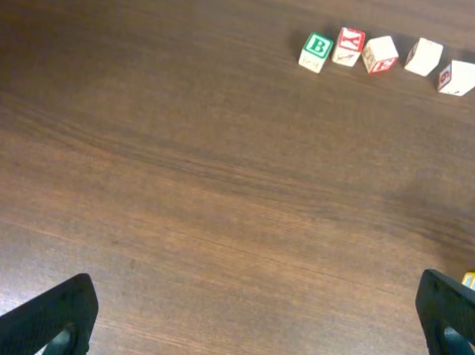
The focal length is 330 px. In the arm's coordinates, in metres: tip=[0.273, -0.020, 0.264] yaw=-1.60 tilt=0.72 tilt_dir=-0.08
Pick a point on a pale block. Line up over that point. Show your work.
Pale block: at (423, 57)
Where the gripper would land: (245, 271)
Offset right in the image: about 0.215 m
Offset up in the image: about 0.258 m
Image right, in the arm's axes = (cos(yaw), sin(yaw)) = (cos(-1.60), sin(-1.60)) = (-0.029, -1.000)
Image up, in the arm's axes = (-sin(yaw), cos(yaw)) = (1.000, -0.029)
Move = offset right * image right + offset up * image up = 0.215 * (-0.029, -1.000) + 0.258 * (1.000, -0.029) = (0.252, -0.222) m
Goal = tip + move = (0.273, -0.020) + (0.252, -0.222) = (0.525, -0.242) m
Distance to move = sqrt(0.252^2 + (-0.222)^2) = 0.336 m
Lined up to begin with (within 0.02 m)? 0.336 >= 0.02, so no
